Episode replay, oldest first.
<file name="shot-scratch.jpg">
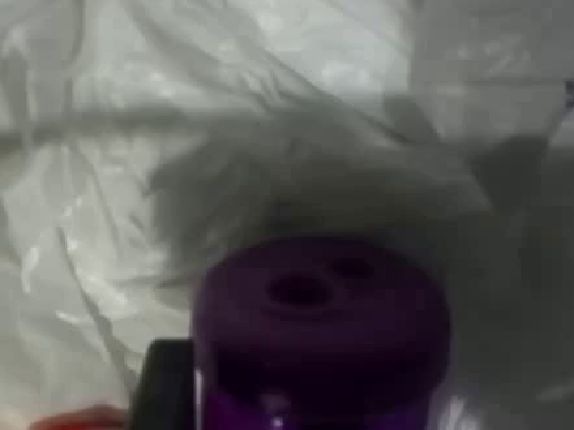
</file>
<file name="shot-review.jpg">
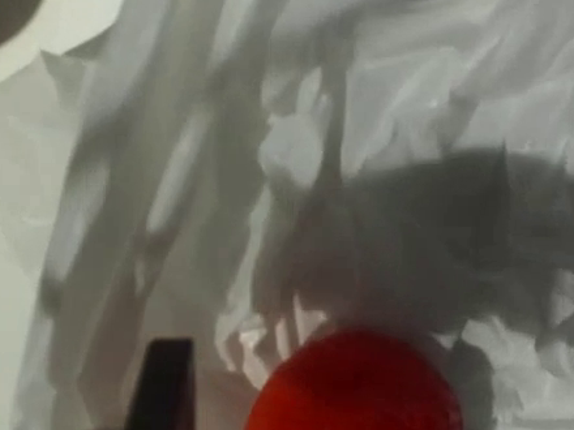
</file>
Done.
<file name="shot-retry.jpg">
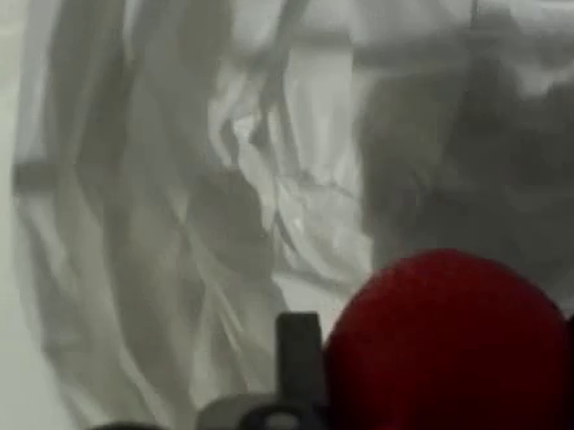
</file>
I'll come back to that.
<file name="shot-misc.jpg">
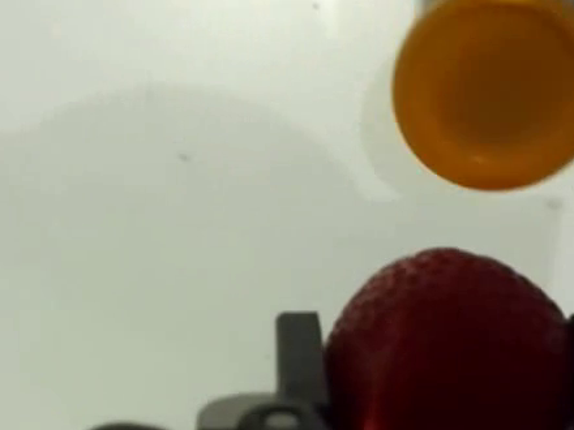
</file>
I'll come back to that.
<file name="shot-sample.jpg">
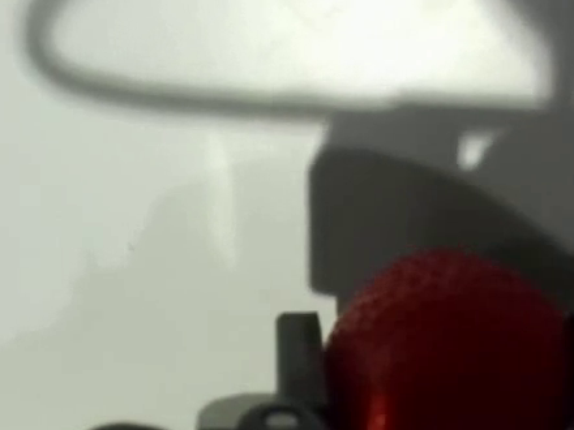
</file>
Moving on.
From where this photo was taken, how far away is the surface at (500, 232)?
18.4 cm
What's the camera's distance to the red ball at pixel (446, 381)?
14.2 cm
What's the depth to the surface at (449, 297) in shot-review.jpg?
18.9 cm
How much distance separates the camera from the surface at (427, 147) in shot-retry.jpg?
16.8 cm
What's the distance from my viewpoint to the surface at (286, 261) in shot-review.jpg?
19.2 cm
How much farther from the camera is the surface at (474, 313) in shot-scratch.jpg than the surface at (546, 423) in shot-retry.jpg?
4.1 cm
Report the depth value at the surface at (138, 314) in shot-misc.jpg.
33.9 cm
